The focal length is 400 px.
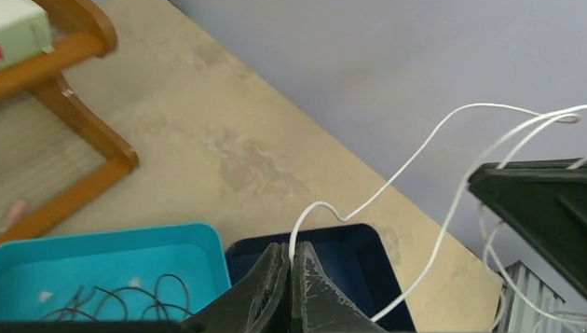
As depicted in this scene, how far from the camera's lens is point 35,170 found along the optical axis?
40.6 cm

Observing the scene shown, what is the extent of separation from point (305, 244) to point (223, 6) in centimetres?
55.5

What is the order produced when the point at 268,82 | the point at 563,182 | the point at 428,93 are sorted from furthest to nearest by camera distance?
the point at 268,82, the point at 428,93, the point at 563,182

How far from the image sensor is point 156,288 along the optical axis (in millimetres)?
390

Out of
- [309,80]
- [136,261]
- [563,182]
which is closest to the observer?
[563,182]

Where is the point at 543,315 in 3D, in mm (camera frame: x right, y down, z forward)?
(377, 224, 571)

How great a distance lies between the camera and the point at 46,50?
294 mm

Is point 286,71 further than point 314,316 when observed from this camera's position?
Yes

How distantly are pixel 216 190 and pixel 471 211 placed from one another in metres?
0.38

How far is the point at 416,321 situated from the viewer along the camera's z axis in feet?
1.61

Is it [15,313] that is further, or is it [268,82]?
[268,82]

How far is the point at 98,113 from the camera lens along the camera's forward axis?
47.0 centimetres

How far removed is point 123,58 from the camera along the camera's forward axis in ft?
1.72

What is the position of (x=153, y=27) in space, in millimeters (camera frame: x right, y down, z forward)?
(-195, -193, 574)

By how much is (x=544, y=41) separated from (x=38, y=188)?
543 mm

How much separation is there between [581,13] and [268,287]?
1.510 ft

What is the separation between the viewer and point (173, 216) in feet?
1.44

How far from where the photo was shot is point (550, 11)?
0.41 m

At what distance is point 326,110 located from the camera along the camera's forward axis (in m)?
0.62

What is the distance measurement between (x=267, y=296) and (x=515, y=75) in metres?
0.47

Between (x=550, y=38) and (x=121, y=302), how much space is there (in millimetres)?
510

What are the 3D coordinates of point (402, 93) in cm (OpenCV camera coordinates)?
(14.8, -9.9, 54.3)
